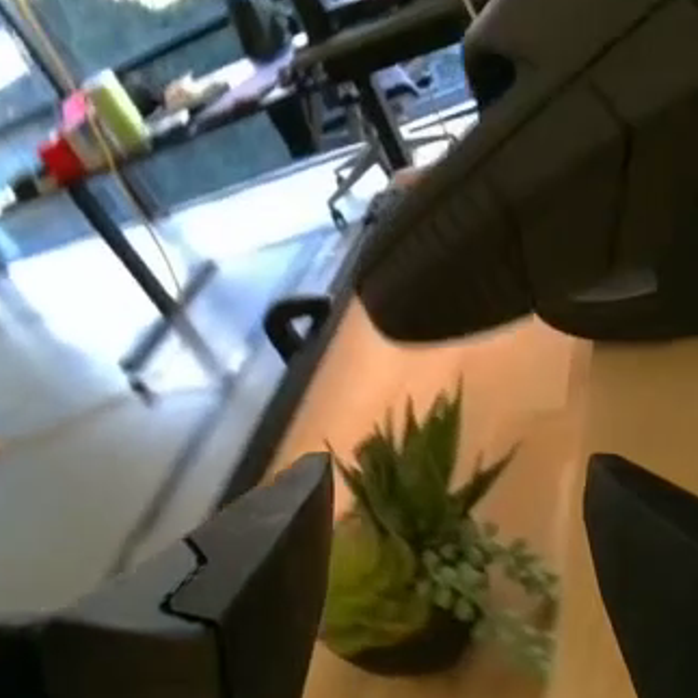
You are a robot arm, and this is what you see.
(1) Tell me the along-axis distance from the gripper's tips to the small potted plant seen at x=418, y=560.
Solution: 193 mm
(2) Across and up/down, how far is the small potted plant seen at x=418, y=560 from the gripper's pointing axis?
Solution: 3 mm to the left, 153 mm down
